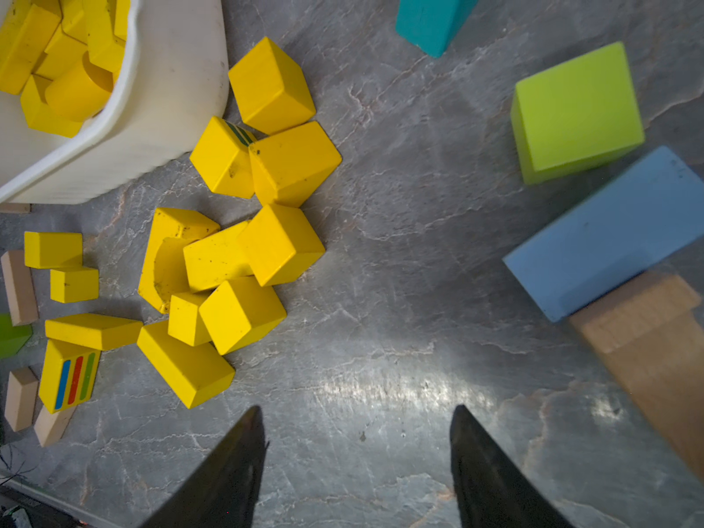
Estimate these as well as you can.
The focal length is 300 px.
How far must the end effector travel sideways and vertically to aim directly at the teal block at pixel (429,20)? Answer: Right by 33mm, up by 117mm.
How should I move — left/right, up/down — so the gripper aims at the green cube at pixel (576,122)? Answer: Right by 71mm, up by 81mm.
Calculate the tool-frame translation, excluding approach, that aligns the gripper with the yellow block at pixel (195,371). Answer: Left by 101mm, down by 55mm.
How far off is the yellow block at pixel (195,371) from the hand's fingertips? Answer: ~136mm.
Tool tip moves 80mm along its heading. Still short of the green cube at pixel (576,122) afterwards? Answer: No.
